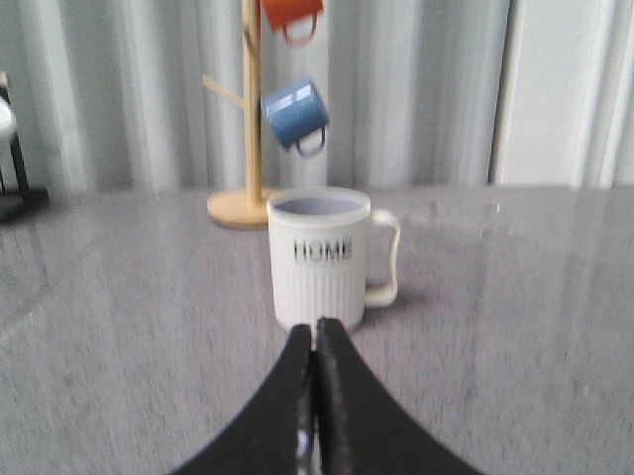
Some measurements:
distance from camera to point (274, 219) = 36 centimetres.
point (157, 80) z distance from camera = 75 centimetres.
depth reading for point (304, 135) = 62 centimetres.
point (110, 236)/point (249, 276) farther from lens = Point (110, 236).
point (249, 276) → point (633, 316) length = 34 centimetres.
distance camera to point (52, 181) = 80 centimetres.
